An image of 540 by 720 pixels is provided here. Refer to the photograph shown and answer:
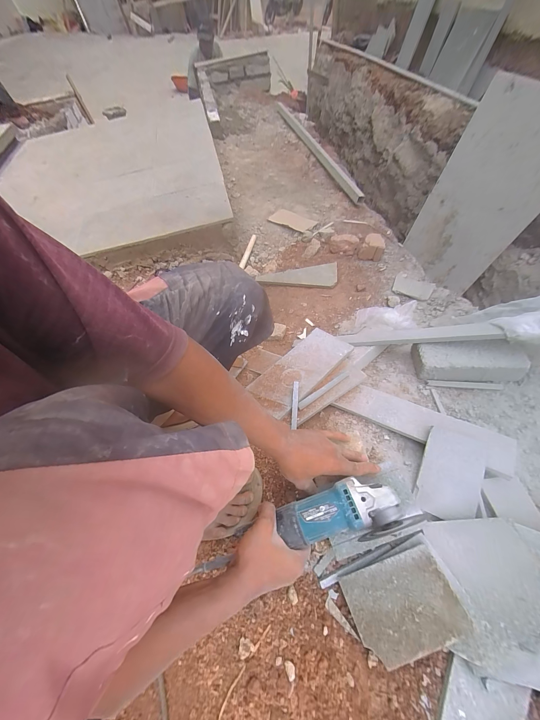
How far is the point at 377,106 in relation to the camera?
1.863 meters

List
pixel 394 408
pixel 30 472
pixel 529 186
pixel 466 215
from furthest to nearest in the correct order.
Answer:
pixel 466 215, pixel 529 186, pixel 394 408, pixel 30 472

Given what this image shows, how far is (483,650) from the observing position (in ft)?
1.098

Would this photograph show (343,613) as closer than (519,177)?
Yes

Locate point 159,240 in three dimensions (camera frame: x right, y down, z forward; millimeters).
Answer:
(-417, -452, 951)

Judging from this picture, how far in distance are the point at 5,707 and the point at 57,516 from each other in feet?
0.181

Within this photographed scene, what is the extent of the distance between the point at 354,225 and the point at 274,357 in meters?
0.787

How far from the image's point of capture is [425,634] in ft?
1.145

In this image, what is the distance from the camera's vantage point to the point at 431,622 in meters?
0.354

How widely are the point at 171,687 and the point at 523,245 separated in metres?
1.842

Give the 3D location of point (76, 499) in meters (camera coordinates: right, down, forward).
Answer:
(-0.076, 0.055, 0.099)

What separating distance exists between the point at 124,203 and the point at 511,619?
1.655m

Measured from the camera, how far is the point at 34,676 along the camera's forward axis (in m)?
0.086

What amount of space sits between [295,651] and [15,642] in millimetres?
465

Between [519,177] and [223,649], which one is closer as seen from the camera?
[223,649]

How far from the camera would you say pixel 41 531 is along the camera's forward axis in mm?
92

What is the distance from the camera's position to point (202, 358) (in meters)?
0.309

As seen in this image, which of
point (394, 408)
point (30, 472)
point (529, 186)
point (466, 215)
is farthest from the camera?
point (466, 215)

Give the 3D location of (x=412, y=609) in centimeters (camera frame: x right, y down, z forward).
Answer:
(20.8, 36.4, 36.6)

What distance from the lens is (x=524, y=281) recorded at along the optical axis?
1150 mm

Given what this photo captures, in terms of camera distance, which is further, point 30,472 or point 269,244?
point 269,244

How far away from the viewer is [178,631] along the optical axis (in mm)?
263

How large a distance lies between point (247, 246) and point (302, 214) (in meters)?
0.371
